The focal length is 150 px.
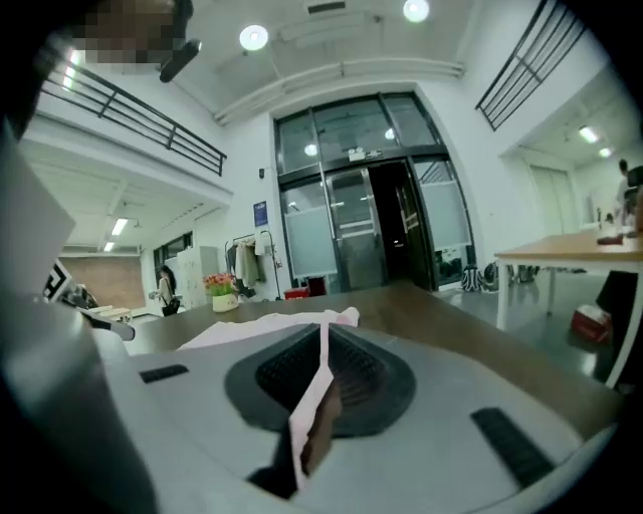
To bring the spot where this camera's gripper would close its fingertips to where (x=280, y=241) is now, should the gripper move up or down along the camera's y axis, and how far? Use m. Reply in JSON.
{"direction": "up", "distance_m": 0.239}

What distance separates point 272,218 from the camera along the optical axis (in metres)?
2.593

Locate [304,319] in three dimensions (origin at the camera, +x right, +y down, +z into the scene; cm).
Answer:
(-5.6, 19.9, 41.9)

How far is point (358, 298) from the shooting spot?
1.863 ft

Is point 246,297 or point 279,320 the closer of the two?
point 279,320

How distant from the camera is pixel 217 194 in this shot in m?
2.481

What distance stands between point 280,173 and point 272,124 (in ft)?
4.402

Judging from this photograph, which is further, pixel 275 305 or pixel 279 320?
pixel 275 305

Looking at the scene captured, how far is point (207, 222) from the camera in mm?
2972

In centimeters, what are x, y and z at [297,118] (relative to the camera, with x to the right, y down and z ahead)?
(-63.0, -321.1, 294.8)

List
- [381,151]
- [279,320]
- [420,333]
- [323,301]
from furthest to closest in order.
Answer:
[381,151], [323,301], [279,320], [420,333]

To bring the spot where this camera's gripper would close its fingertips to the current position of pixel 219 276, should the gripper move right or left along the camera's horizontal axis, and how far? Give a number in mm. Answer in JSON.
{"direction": "left", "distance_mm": 512}

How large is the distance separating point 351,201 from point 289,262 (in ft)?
5.281

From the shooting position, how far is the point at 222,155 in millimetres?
2783

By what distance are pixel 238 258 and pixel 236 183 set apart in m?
1.752

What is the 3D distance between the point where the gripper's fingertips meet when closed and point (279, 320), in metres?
0.383

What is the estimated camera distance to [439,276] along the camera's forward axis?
7.748ft

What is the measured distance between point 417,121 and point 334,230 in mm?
3102

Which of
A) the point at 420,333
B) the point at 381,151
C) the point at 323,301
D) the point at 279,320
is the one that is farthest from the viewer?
the point at 381,151

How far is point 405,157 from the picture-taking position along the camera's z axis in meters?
2.339

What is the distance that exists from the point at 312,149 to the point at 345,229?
189.8 cm

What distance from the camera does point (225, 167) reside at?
9.456 feet

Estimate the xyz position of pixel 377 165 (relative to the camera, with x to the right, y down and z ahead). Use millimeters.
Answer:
(974, -1585, 2475)

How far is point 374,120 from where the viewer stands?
2580 mm

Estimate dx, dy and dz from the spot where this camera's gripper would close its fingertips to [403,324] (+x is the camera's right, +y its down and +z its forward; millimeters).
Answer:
(180, 107, 184)

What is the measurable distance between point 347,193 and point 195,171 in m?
2.670

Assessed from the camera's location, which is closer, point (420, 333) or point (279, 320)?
point (420, 333)
